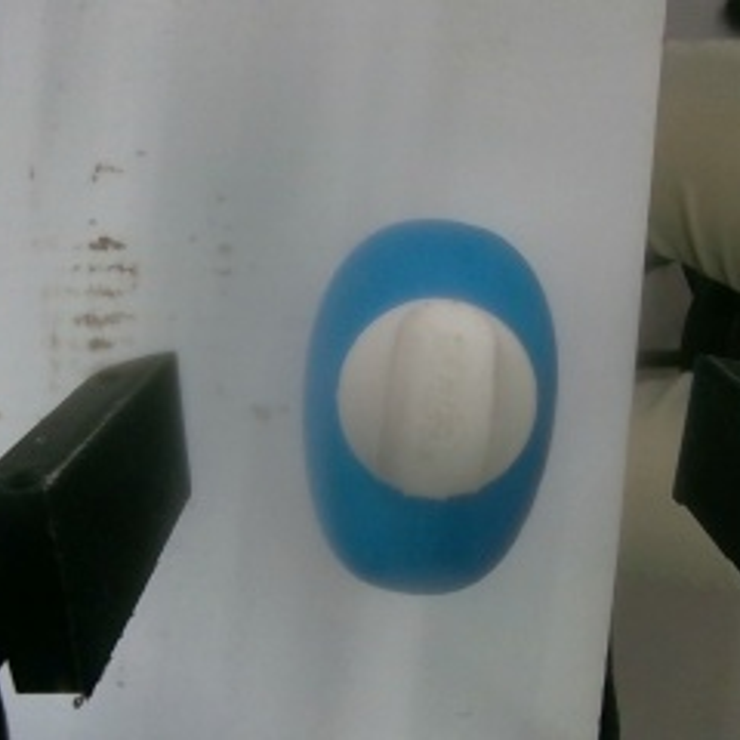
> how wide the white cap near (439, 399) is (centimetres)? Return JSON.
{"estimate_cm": 3.2}
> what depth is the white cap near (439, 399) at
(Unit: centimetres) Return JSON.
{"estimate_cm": 10.2}
